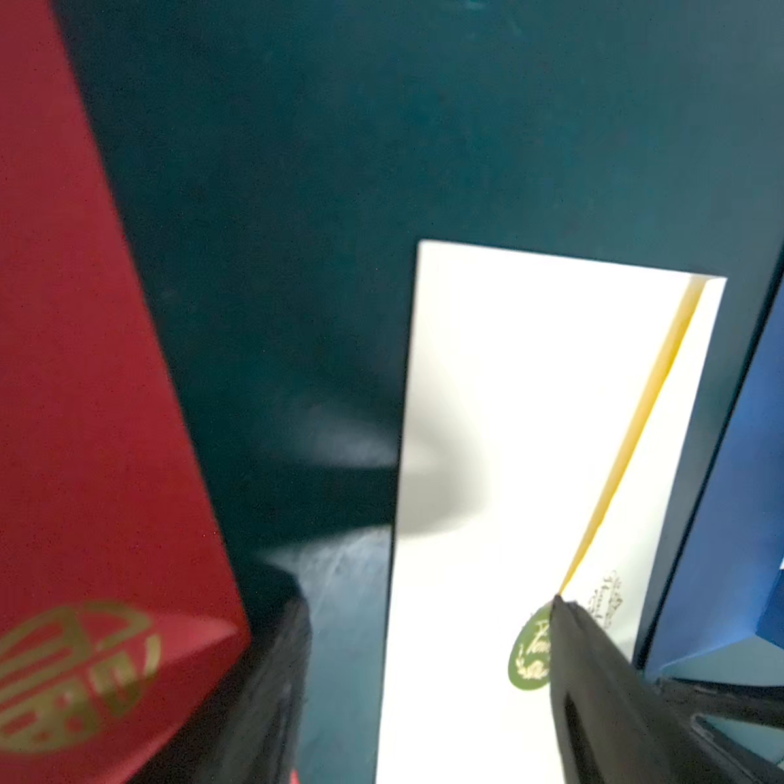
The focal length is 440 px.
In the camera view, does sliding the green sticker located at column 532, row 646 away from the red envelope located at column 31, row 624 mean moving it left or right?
right

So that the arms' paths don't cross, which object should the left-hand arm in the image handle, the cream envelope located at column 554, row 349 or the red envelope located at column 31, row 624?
the red envelope

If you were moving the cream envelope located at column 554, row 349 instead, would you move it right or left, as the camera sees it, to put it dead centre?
left

